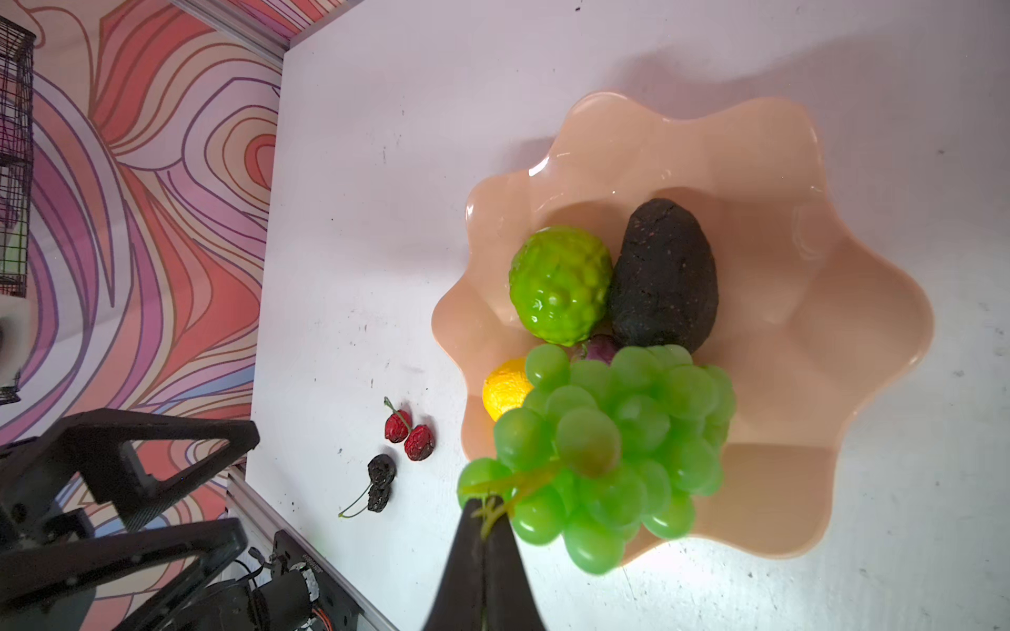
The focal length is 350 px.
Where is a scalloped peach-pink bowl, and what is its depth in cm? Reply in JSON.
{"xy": [822, 329], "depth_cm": 16.6}
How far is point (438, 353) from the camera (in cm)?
36.7
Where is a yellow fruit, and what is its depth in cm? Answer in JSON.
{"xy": [506, 384], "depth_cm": 23.1}
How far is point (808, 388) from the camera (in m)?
0.17
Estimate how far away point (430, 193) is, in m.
0.39
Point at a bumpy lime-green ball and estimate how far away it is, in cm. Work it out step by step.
Pixel: (559, 277)
Opposite edges: (509, 276), (607, 293)
Span in pixels = sqrt((607 - 509)^2 + (293 - 276)^2) = 99 px
Real span: about 6.2 cm
Depth = focal length * real span / span in pixels = 350 * 6.2 / 99 = 21.9 cm
